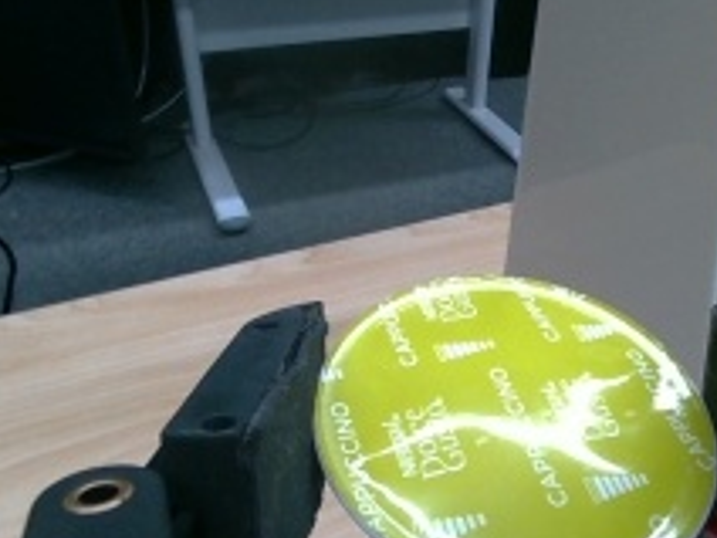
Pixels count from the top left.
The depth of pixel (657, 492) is 7.9 cm.
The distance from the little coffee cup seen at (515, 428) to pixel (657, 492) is 1.8 cm.
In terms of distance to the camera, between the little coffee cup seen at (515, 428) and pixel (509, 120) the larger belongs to pixel (509, 120).
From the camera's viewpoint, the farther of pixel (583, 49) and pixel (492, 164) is pixel (492, 164).
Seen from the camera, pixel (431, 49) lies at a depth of 216.3 cm.
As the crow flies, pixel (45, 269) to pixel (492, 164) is 102.8 cm.
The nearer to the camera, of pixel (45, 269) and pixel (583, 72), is pixel (583, 72).
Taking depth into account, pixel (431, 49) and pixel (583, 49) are 206.6 cm apart.
